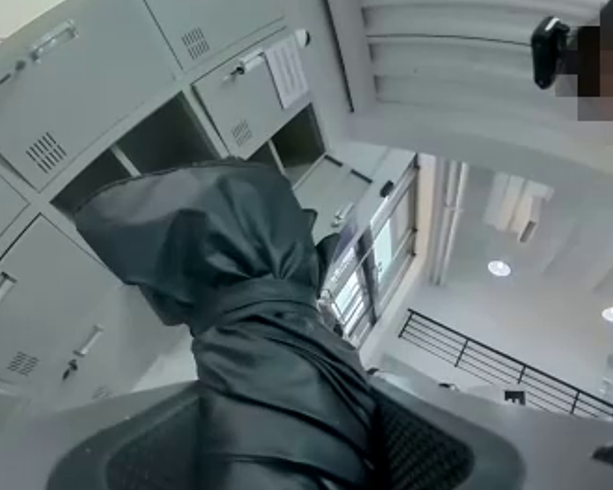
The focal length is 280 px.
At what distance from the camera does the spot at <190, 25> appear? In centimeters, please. 58.2 cm
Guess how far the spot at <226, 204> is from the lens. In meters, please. 0.102 m
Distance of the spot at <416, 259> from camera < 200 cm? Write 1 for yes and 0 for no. 0
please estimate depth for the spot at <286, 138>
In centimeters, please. 124.5 cm
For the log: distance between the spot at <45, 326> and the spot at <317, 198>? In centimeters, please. 98.8 cm
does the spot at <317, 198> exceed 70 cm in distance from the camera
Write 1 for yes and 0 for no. 1
